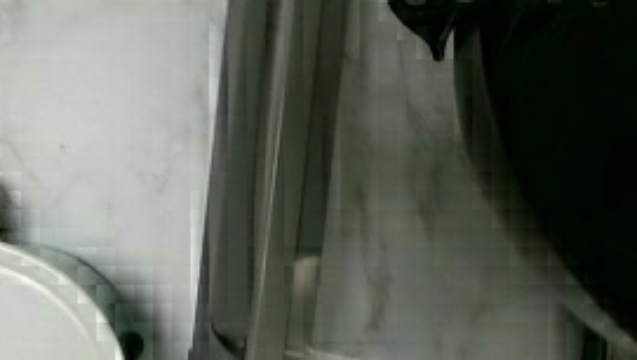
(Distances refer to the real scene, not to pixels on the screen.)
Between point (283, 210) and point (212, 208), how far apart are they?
3.07 inches

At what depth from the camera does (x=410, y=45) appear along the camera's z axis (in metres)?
0.344

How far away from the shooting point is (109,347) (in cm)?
23.9

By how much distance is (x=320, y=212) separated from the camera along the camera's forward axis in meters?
0.260

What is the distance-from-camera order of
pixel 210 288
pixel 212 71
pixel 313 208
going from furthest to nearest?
pixel 212 71, pixel 210 288, pixel 313 208

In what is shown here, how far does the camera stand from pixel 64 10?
1.063ft

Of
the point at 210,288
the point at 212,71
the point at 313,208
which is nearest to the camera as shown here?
the point at 313,208

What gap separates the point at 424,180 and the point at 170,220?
119 mm

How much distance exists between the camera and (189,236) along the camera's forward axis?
1.075 ft

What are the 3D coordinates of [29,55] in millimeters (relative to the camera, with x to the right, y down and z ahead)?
(-127, -55, 322)

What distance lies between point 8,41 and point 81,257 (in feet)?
0.328

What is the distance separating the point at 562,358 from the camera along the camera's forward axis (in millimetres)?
349

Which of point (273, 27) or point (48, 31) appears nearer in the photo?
point (273, 27)

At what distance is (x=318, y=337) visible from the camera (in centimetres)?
33.4

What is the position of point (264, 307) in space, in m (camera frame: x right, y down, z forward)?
(-0.018, 0.043, 0.244)

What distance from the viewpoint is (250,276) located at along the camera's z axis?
0.264 meters

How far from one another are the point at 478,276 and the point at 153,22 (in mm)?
191

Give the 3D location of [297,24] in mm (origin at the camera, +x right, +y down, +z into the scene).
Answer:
(-7, -54, 254)

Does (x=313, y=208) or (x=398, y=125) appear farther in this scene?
(x=398, y=125)

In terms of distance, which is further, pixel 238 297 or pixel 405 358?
pixel 405 358

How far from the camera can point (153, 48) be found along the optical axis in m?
0.329

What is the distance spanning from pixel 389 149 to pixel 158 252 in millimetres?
116

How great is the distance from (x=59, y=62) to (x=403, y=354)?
0.204 m
